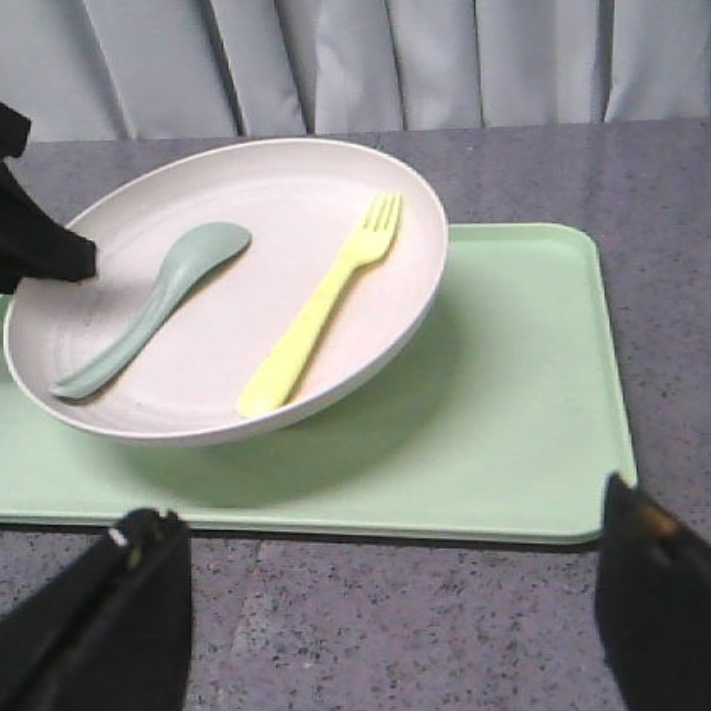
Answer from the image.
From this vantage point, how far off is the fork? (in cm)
~39.8 cm.
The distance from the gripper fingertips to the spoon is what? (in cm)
~38.3 cm.
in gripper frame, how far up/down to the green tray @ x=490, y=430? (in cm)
Down: 11.7 cm.
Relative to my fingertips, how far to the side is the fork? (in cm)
Left: 5.4 cm.
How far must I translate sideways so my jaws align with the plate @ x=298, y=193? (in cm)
Left: 4.9 cm.
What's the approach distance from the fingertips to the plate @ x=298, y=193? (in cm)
~39.4 cm.
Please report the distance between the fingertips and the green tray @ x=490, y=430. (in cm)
~29.8 cm.
